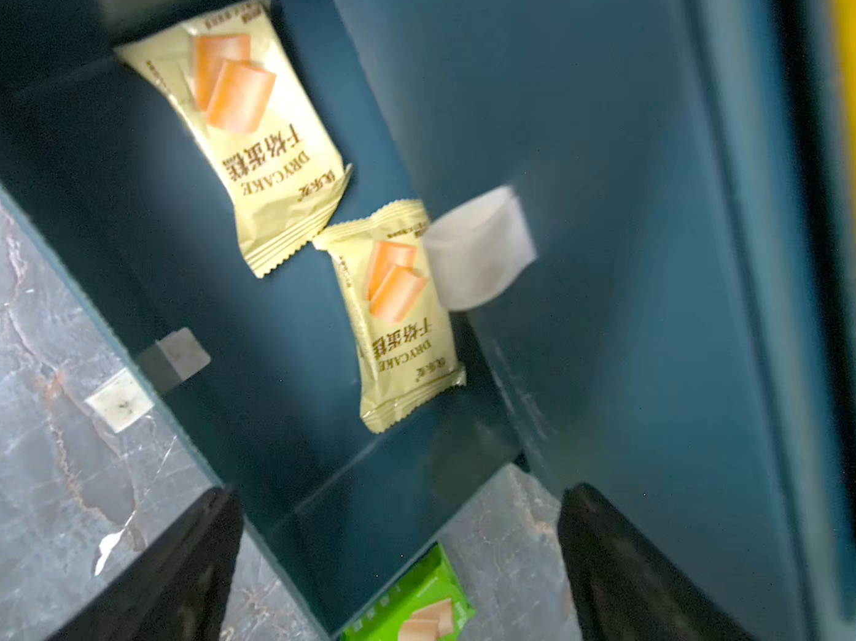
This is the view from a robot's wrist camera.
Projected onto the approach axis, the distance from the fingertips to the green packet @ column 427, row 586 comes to 0.06 m.
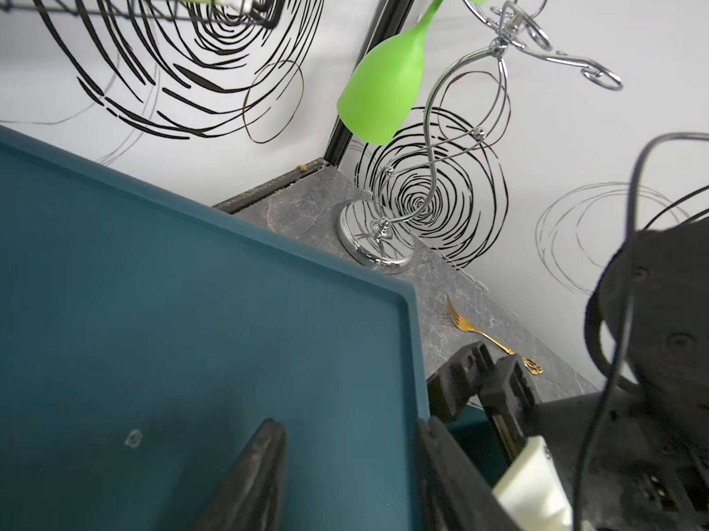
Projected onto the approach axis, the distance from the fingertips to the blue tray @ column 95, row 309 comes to 0.03 m.
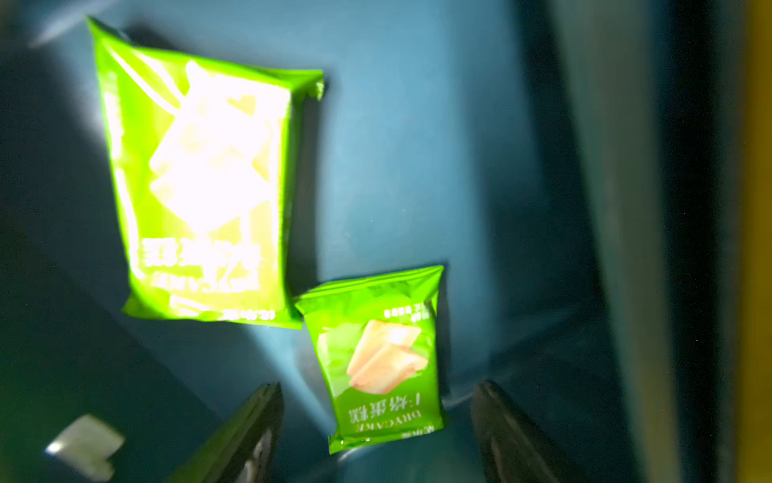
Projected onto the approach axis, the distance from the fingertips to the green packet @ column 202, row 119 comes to 0.03 m.
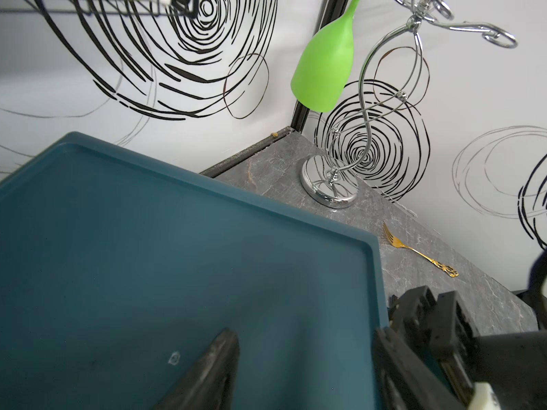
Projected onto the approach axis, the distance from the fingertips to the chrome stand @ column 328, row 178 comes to 0.44 m.
